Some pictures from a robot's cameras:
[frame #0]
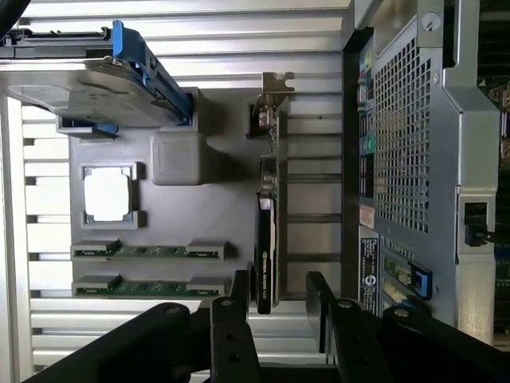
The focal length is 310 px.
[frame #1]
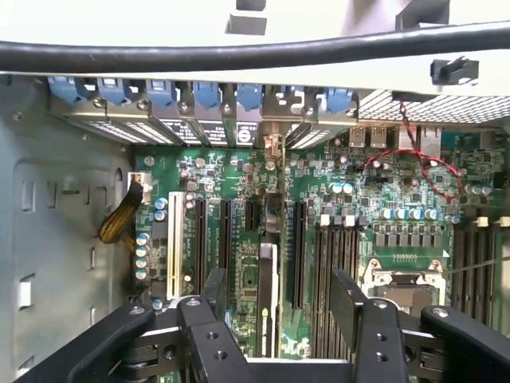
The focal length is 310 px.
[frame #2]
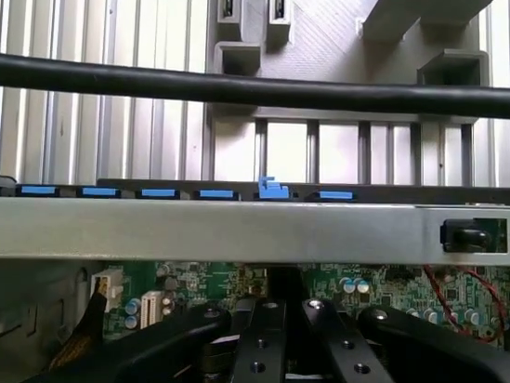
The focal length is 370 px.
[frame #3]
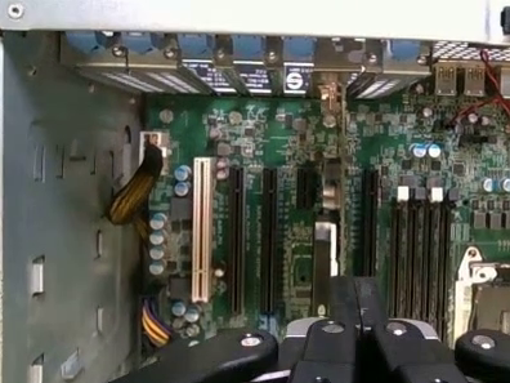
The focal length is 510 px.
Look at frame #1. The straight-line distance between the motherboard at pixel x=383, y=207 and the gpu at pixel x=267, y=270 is 0.14 m.
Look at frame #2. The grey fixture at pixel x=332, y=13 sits 0.28 m from the camera.
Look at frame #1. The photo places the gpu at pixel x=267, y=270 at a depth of 0.19 m.
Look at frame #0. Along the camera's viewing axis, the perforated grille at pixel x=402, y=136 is 0.20 m out.
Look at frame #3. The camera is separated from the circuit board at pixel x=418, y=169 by 0.31 m.
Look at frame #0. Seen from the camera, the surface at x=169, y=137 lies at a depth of 0.17 m.
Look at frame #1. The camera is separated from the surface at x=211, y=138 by 0.22 m.
